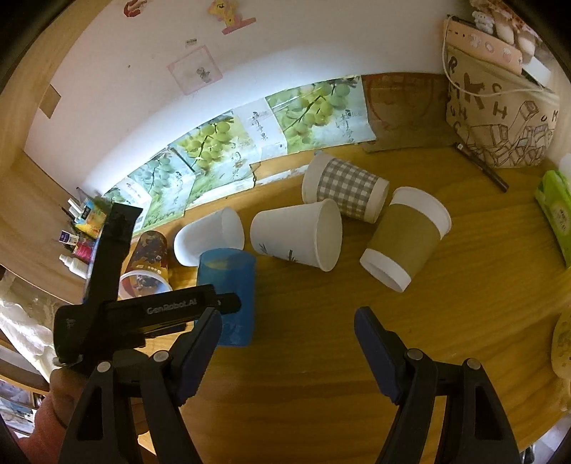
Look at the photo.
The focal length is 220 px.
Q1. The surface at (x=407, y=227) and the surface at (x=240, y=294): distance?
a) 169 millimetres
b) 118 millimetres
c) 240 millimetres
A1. a

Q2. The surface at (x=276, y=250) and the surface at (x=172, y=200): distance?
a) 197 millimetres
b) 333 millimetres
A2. b

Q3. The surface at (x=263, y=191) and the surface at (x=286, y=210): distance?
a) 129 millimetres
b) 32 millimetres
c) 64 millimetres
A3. a

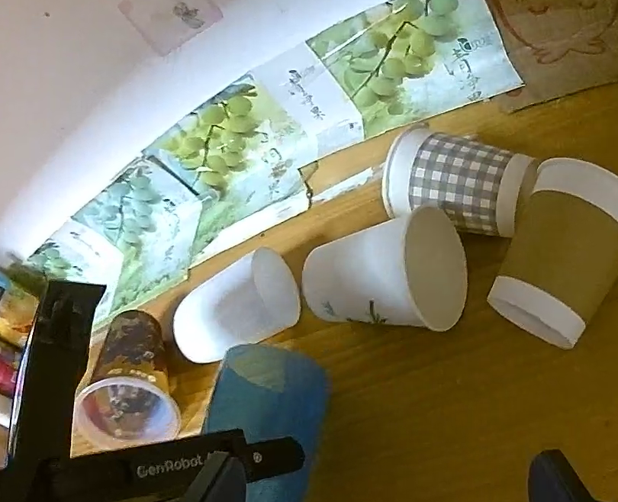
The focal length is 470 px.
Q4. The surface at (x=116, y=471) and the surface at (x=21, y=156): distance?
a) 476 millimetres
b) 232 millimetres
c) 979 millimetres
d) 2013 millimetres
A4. a

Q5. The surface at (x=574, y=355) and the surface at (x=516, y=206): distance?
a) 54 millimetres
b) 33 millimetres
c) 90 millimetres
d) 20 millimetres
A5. c

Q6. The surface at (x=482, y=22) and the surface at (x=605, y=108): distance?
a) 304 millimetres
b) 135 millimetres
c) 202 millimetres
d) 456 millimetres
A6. b

